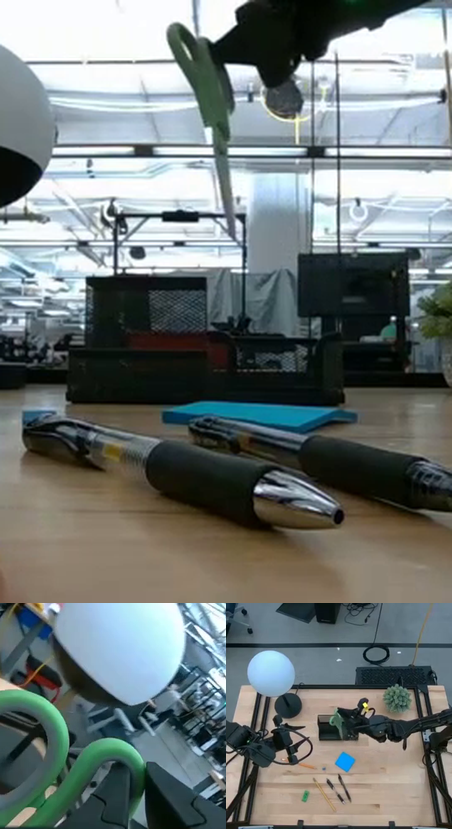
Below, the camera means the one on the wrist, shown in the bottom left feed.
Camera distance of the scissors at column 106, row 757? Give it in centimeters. Roughly 9.9 cm.
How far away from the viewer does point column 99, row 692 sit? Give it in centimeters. Roughly 36.3 cm.
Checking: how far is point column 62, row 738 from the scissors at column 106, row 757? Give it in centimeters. Roughly 1.8 cm.
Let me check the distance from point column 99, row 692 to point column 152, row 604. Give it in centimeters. Roughly 13.2 cm.
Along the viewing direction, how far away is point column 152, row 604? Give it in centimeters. Roughly 34.0 cm.
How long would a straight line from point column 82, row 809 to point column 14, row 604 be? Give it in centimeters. Roughly 217.2 cm.
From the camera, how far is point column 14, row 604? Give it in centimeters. Roughly 193.5 cm.
